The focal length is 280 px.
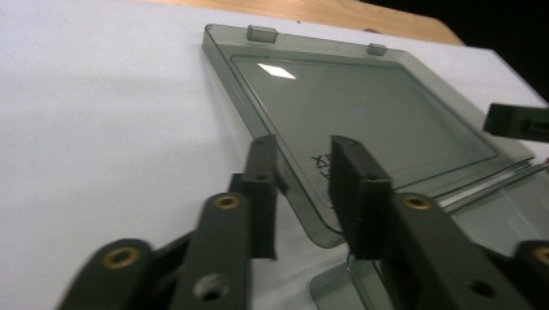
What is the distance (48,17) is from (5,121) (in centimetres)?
6.3

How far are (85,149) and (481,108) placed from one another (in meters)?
0.35

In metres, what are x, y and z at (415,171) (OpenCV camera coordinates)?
(0.088, 0.010, 0.176)

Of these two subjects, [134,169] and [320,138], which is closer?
[134,169]

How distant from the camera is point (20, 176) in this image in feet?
0.30

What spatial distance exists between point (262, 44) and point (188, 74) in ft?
0.20

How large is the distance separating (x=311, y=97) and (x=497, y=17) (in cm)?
103.8

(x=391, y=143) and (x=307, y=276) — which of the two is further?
(x=391, y=143)

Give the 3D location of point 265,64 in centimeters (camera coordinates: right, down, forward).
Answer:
(-0.6, -5.7, 17.8)

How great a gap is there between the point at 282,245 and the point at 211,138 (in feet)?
0.19

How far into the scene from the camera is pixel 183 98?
139mm

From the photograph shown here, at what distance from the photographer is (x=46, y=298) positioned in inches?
3.12

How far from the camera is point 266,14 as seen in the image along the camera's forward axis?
0.26 m

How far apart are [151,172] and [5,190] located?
43 millimetres

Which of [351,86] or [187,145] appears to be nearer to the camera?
[187,145]

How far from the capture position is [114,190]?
0.10 metres

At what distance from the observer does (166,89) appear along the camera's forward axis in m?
0.14

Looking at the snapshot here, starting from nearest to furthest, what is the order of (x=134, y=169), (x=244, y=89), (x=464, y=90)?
(x=134, y=169), (x=244, y=89), (x=464, y=90)

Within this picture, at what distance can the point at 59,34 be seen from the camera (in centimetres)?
13.0

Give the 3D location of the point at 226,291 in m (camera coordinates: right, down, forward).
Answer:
(-0.008, 0.022, 0.046)

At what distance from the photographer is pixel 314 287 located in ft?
0.36

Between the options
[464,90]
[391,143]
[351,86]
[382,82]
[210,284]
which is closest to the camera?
[210,284]

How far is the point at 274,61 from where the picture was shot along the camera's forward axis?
184 mm
